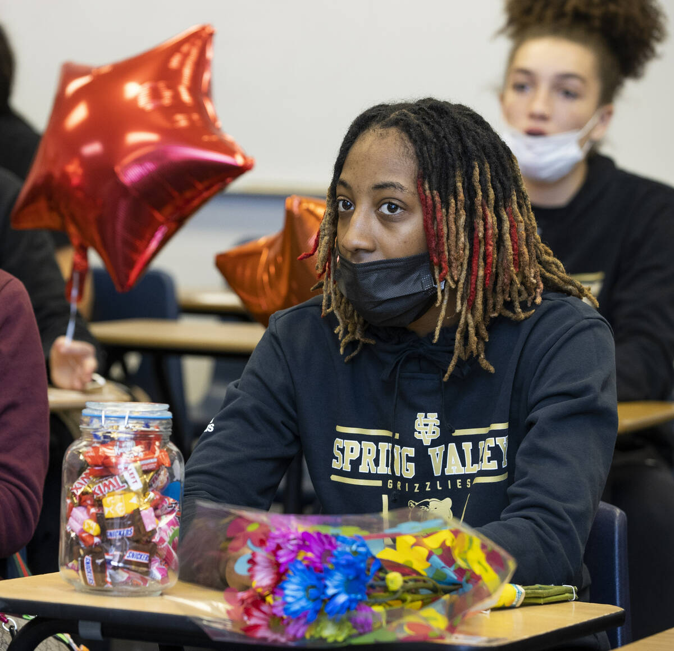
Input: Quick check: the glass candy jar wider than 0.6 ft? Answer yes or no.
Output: No.
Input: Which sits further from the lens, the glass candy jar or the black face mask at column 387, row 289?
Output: black face mask
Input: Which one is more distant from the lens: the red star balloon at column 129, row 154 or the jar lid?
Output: red star balloon
